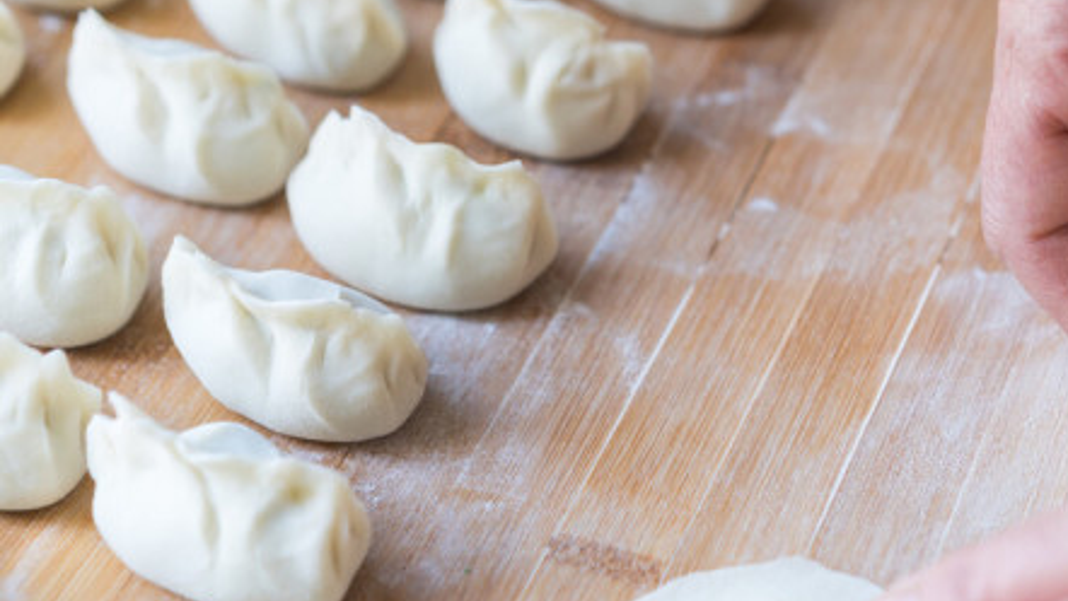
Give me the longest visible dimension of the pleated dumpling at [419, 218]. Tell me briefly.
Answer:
About 6.0 cm, I think.
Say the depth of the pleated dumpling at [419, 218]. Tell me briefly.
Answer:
Roughly 56.7 cm from the viewpoint.
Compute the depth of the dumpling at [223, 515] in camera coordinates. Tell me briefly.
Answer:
Approximately 51.3 cm.
